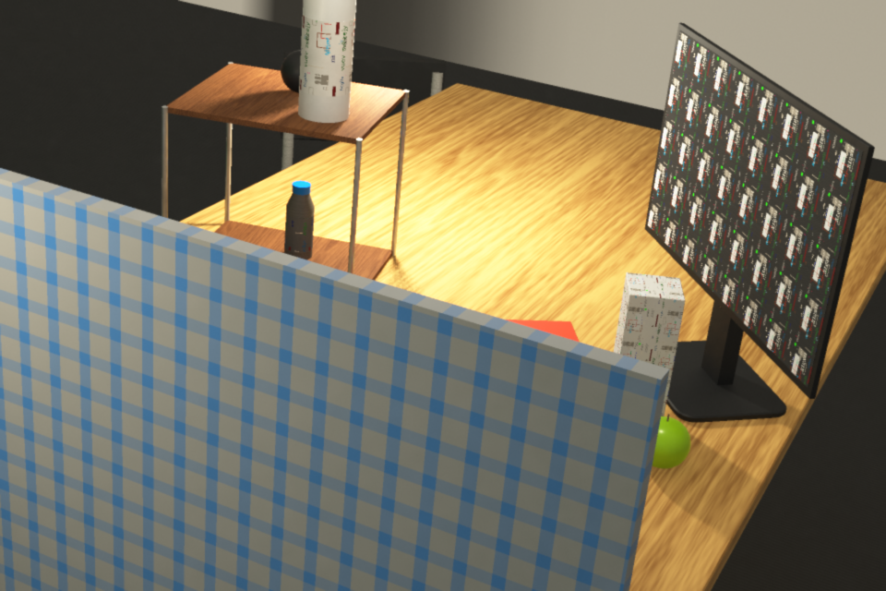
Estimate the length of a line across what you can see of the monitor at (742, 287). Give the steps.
Real size ≈ 46.6 cm
Edges: (720, 420), (777, 83)
Apparent size = √((777 - 720)² + (420 - 83)²) = 342 px
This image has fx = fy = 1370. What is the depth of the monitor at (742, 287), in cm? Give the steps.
Depth = focal length × real size / apparent size = 1370 × 46.6 / 342 = 186.7 cm
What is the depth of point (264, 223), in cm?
237.7
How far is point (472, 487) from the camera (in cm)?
111.1
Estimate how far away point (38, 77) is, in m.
5.871
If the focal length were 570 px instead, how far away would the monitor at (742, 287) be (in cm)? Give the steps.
Depth = focal length × real size / apparent size = 570 × 46.6 / 342 = 77.7 cm
